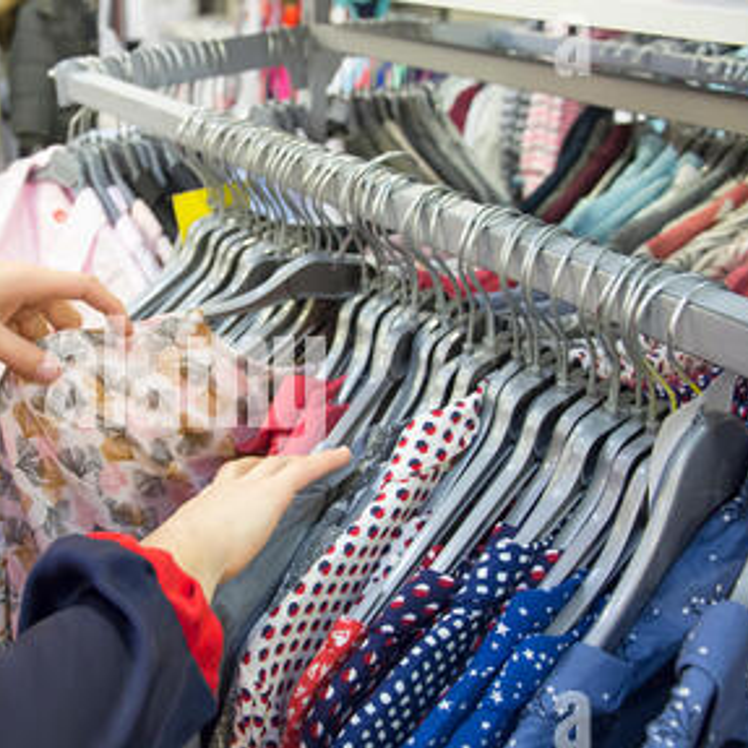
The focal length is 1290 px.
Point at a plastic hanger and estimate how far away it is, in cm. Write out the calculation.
Location: (519, 452)
Endpoints: (452, 569), (577, 243)
Span in the image = √((577 − 452)² + (569 − 243)²) = 349 px
True span ≈ 25.3 cm
Distance = focal length × true span ÷ span in the image = 1290 × 25.3 ÷ 349 = 93.5 cm
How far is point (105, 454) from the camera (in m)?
1.01
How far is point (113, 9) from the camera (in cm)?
267.8
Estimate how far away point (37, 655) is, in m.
0.75
